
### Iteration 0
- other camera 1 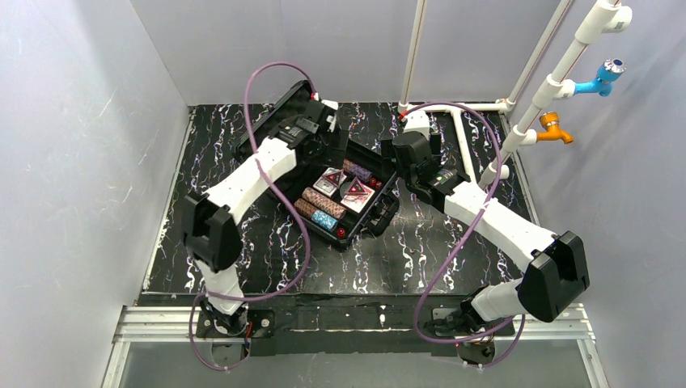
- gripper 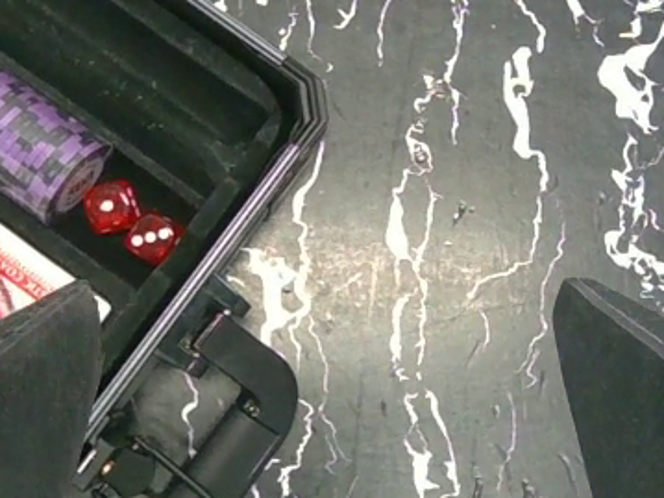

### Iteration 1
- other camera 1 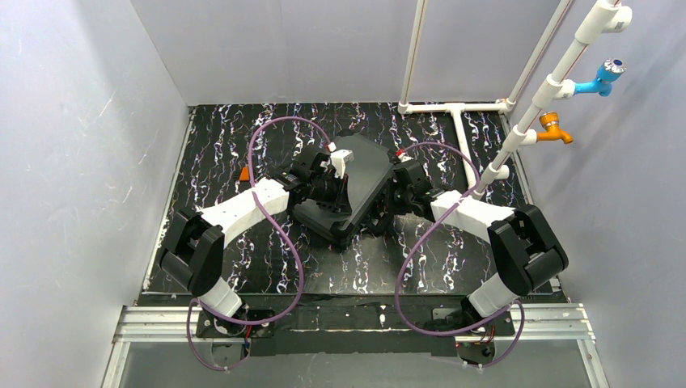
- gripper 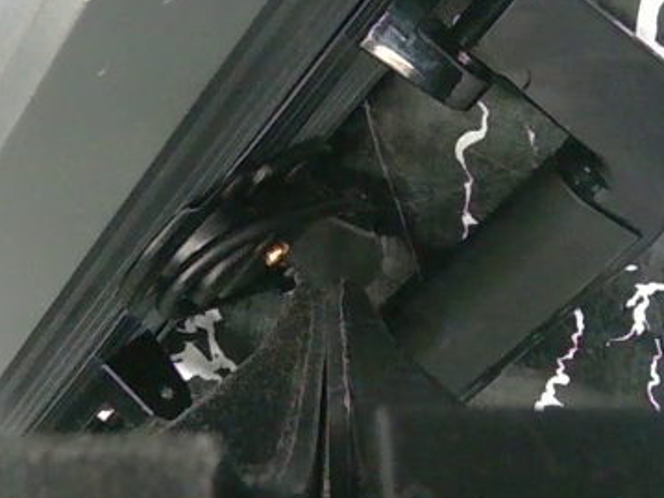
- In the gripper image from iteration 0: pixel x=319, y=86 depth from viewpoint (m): 0.304
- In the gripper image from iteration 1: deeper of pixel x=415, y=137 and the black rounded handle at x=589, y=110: pixel x=415, y=137
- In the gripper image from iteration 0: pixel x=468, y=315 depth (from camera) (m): 0.349
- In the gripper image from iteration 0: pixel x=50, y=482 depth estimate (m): 0.124
